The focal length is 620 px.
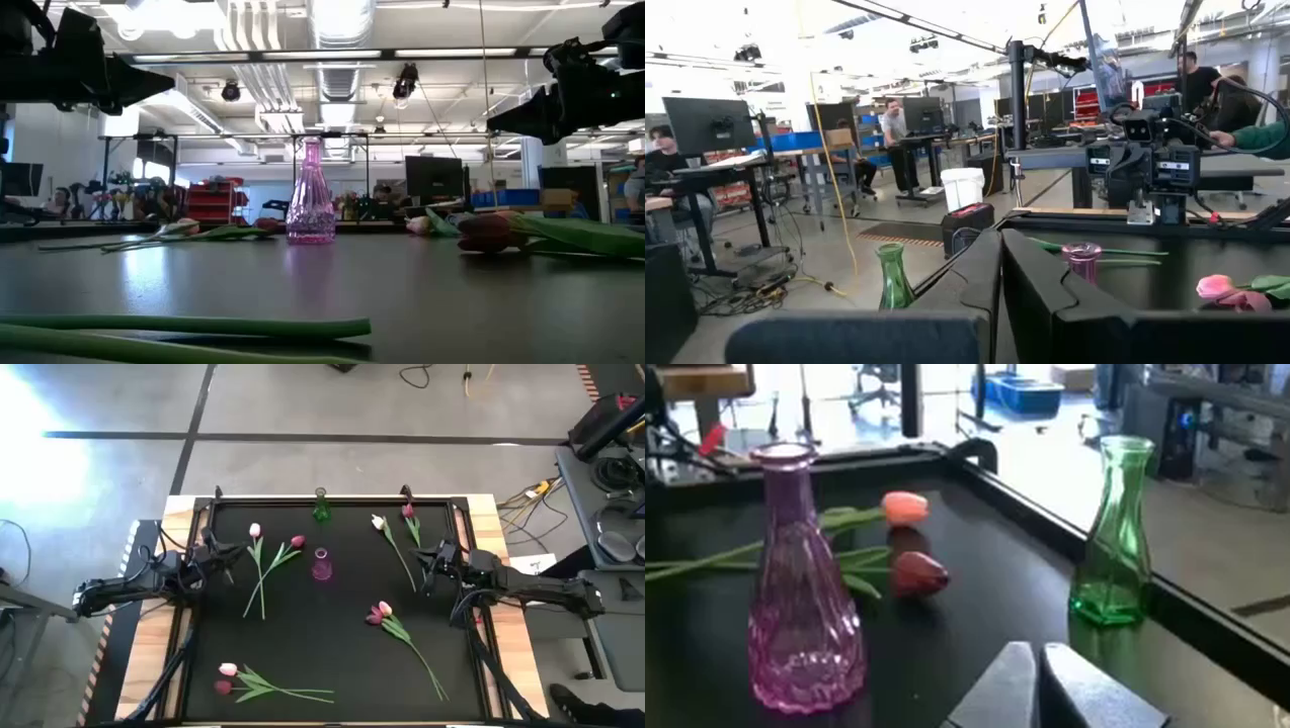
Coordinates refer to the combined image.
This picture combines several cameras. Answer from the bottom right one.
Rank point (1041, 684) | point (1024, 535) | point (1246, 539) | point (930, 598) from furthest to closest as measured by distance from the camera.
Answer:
1. point (1246, 539)
2. point (1024, 535)
3. point (930, 598)
4. point (1041, 684)

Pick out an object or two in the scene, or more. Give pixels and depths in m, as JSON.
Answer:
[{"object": "pink vase", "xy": [804, 585], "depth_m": 0.332}]

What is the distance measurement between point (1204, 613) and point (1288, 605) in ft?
6.693

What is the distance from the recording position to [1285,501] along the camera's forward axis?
306.9 centimetres

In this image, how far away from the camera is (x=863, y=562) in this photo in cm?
53.3

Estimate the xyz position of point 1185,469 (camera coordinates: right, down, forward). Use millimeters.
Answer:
(1259, -434, 3545)

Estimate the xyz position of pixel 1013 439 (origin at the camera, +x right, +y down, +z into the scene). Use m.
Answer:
(0.320, -0.727, 4.291)

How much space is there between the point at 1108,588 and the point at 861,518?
0.259 m

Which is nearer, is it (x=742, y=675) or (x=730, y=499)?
(x=742, y=675)

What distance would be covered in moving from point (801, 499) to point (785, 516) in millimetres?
13

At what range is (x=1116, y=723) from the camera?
7.2cm

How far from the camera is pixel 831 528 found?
0.577 m

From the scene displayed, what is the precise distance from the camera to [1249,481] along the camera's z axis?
11.089 ft

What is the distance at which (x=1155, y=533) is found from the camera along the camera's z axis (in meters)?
2.827

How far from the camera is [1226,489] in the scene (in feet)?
10.828

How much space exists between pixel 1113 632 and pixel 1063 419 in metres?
4.476

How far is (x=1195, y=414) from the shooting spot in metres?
3.445

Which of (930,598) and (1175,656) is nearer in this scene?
(1175,656)
